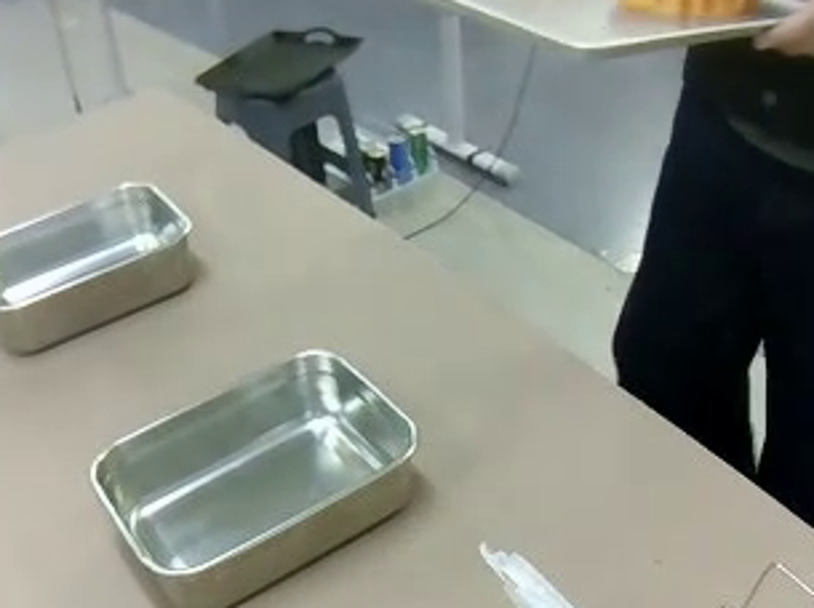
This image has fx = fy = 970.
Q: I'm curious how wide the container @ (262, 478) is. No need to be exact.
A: 19 centimetres
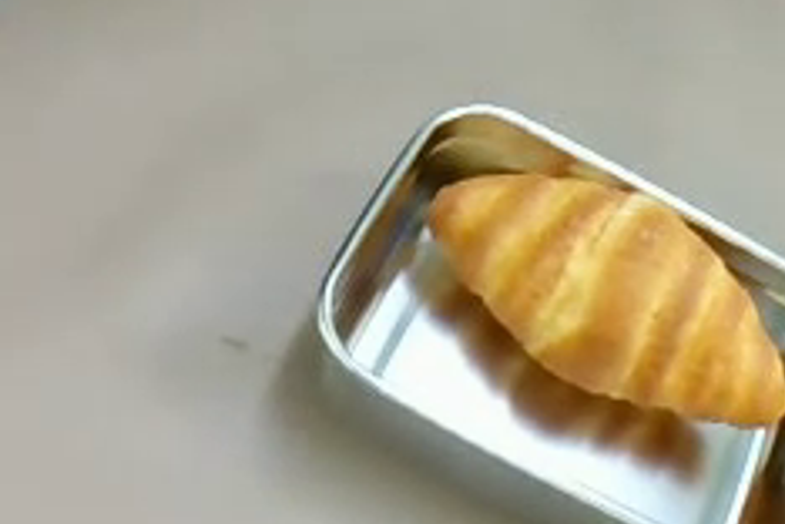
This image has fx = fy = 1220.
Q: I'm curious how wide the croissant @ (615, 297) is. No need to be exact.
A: 7 centimetres
